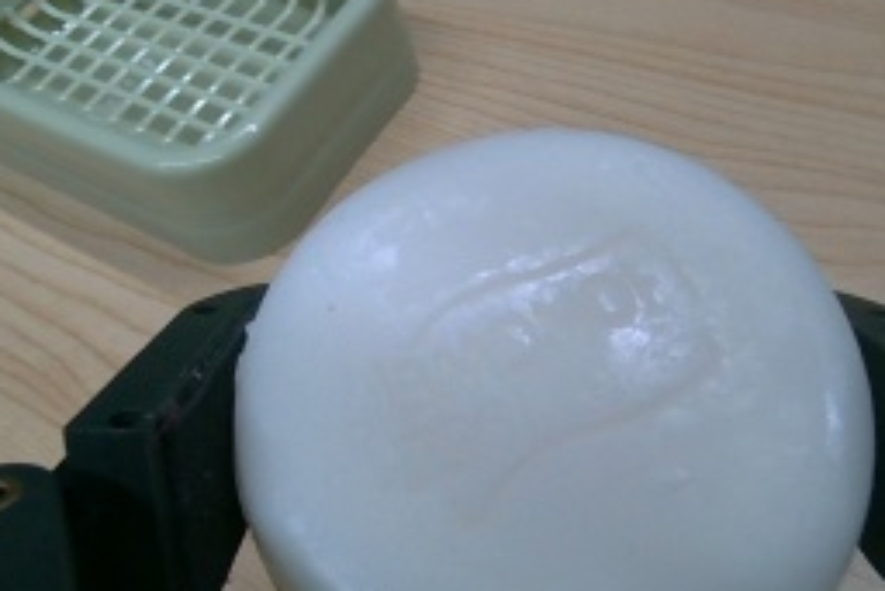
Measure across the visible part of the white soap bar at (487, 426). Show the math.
Actual size ≈ 6.3 cm
Endpoints: (236, 426), (869, 426)
Size in pixels = 869 - 236 = 633 px
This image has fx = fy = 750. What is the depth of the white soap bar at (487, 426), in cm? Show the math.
Distance from the camera = focal length × actual size / size in pixels = 750 × 6.3 / 633 = 7.5 cm
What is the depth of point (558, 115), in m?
0.197
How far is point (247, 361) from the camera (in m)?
0.079
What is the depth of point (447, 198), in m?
0.080
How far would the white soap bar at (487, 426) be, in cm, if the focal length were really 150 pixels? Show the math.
Distance from the camera = focal length × actual size / size in pixels = 150 × 6.3 / 633 = 1.5 cm
